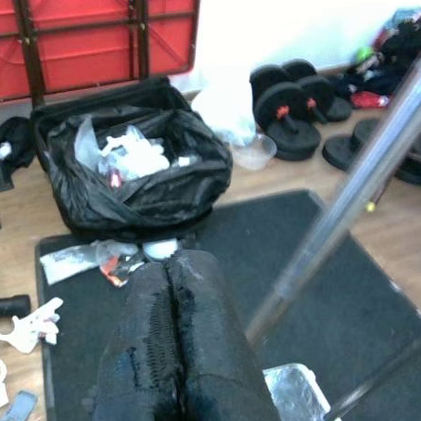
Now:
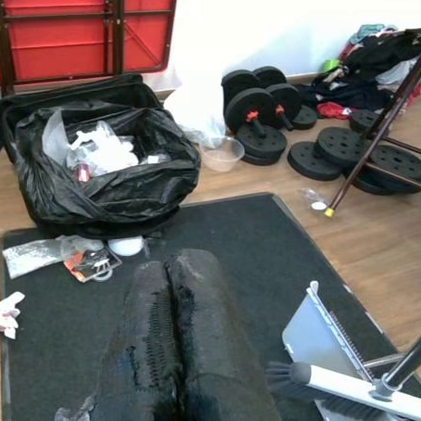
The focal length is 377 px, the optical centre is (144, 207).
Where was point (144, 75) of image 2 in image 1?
[170, 77]
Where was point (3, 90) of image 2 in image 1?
[33, 101]
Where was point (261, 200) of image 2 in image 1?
[296, 198]
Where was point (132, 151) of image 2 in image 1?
[162, 154]
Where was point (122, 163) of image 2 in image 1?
[154, 166]
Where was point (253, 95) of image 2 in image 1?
[283, 90]
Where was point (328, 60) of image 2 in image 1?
[361, 48]
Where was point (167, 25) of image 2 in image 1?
[191, 26]
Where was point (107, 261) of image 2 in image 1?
[142, 264]
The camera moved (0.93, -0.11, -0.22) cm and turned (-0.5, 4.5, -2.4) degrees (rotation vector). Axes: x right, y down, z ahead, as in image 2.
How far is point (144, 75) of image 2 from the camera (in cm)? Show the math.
Match in image 1: (170, 77)
Lens distortion: small
Corrected for the turn = (170, 77) rotated by (0.5, -4.5, 2.4) degrees = (146, 74)
Shift in x = 146 - 144 = 2 px, too small to triangulate
Estimated depth ≈ 141.5 cm
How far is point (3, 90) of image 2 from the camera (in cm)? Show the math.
Match in image 1: (33, 101)
Lens distortion: small
Corrected for the turn = (33, 101) rotated by (0.5, -4.5, 2.4) degrees = (4, 89)
Shift in x = 4 - 3 = 1 px, too small to triangulate
Estimated depth ≈ 119.9 cm
